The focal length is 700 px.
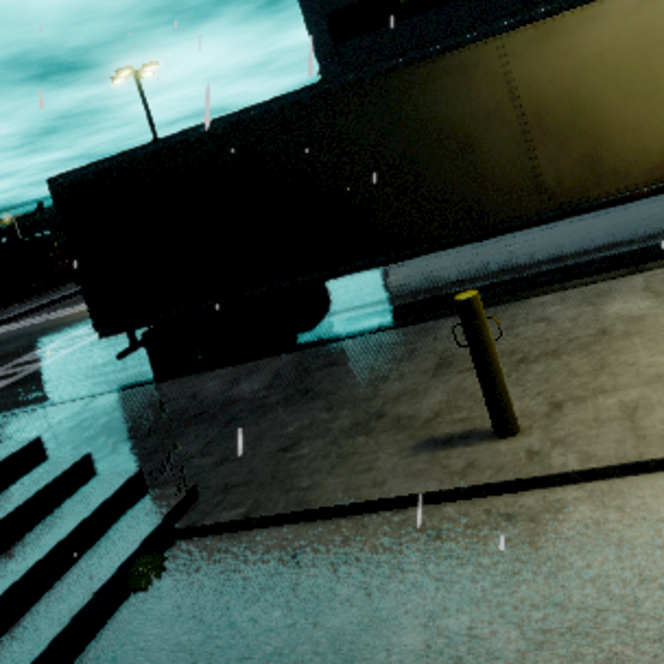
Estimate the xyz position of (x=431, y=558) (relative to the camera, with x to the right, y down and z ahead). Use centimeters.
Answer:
(64, 140, 488)

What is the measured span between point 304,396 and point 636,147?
17.4ft

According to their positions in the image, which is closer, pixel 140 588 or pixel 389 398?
pixel 140 588

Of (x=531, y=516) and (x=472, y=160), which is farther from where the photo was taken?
(x=472, y=160)

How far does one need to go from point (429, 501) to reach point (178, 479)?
9.56 feet

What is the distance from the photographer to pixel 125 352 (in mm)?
12398

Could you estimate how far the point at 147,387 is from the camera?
11.8m

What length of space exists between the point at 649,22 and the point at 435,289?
639cm

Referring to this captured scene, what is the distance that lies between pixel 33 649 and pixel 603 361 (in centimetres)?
517

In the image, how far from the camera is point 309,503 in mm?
5939

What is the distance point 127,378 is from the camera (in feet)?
47.2

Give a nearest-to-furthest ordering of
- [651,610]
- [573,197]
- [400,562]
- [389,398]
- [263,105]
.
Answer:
[651,610], [400,562], [389,398], [573,197], [263,105]

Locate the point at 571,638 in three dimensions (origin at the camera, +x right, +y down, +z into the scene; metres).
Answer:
(1.19, 1.47, 3.85)

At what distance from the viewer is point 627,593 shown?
402cm

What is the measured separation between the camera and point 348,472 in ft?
20.5

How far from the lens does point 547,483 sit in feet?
17.1

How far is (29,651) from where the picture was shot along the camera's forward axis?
4852mm

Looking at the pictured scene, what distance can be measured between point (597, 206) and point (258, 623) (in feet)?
22.5

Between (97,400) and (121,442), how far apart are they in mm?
3056

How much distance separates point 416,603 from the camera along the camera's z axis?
449cm

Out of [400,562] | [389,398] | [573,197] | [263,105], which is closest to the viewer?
[400,562]

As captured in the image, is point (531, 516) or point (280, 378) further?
point (280, 378)

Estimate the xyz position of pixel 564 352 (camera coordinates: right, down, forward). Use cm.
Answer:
(238, 15, 737)
